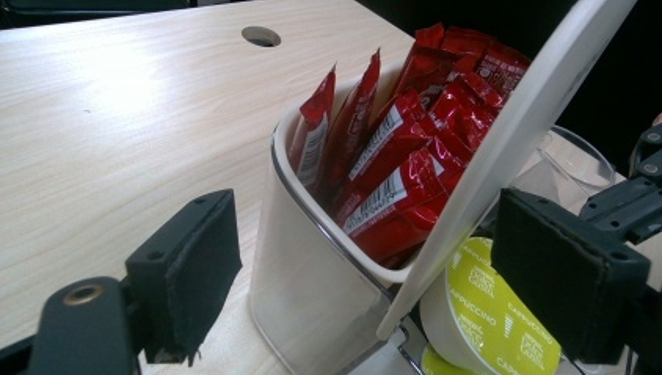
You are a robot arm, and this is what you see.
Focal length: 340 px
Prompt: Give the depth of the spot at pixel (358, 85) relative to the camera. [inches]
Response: Approx. 4.8 inches

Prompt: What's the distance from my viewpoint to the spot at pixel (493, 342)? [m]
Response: Approx. 0.113 meters

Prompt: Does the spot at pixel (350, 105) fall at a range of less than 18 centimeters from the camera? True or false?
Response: True

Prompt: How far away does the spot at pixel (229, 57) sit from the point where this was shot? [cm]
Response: Approx. 37.8 centimeters

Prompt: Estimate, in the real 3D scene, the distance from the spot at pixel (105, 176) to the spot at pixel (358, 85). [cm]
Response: Approx. 21.0 centimeters

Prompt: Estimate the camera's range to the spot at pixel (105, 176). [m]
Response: Approx. 0.242 meters

